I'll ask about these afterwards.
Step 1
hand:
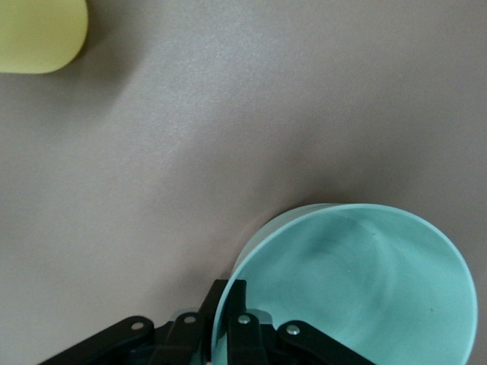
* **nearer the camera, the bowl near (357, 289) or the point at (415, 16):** the point at (415, 16)
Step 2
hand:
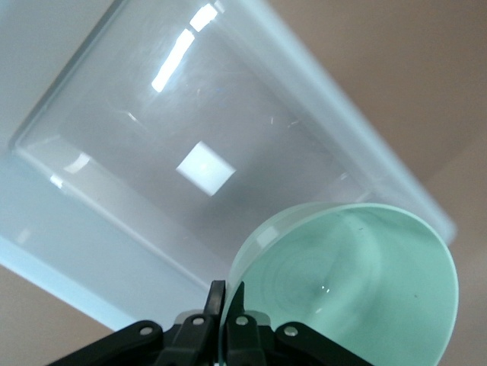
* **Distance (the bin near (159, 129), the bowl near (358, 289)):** 8.4 inches
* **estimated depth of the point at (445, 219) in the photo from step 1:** 6.5 inches
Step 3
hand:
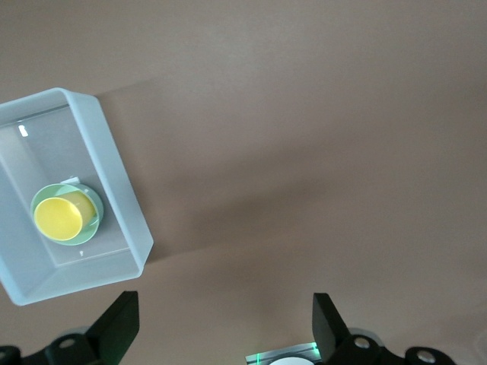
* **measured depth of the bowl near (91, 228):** 20.9 inches
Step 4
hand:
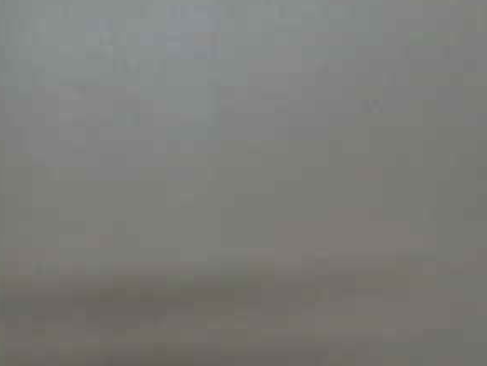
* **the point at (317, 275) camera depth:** 22.8 inches
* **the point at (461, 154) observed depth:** 22.8 inches
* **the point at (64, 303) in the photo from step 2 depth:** 13.1 inches
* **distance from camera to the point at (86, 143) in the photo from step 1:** 6.3 inches
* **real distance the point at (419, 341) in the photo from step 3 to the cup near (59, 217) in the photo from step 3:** 31.2 inches
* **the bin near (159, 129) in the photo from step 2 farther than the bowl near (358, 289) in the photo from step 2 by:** 4.0 inches
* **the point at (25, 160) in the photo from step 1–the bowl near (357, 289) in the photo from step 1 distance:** 8.0 inches
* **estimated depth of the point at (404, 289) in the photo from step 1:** 6.0 inches
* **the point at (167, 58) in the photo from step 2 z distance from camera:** 10.1 inches
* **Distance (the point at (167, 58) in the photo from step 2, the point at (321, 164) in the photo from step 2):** 6.9 inches
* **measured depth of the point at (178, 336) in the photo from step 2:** 4.2 inches
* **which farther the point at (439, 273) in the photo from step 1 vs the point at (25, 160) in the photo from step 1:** the point at (25, 160) in the photo from step 1
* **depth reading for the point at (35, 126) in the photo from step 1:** 6.3 inches
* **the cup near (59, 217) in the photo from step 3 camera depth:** 19.0 inches
